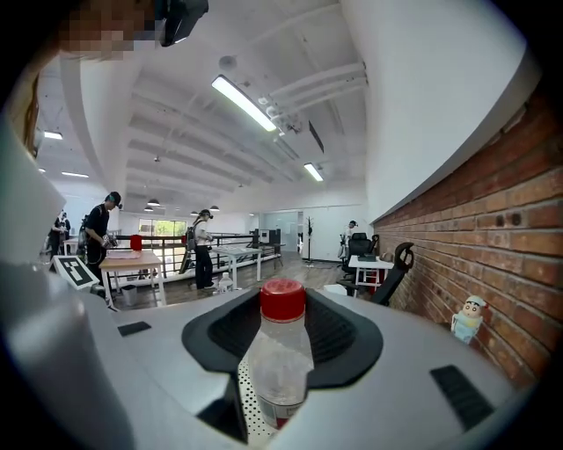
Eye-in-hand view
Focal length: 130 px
Report the depth value at the point at (199, 291). (Unit: meters) Leave out the unit.

2.18

depth of the point at (209, 137)
(Unit: meters) Leave out the unit.

2.95

Work out how far the point at (366, 223) is from the camera's viewpoint. (Unit: meters) Leave out the unit.

4.12

farther from camera: the point at (369, 212) than the point at (186, 286)? Write 1 for yes and 0 for no.

1

Measure the straight-line distance from the point at (369, 212) to the point at (209, 137). (Unit: meters) Leave out the unit.

4.94

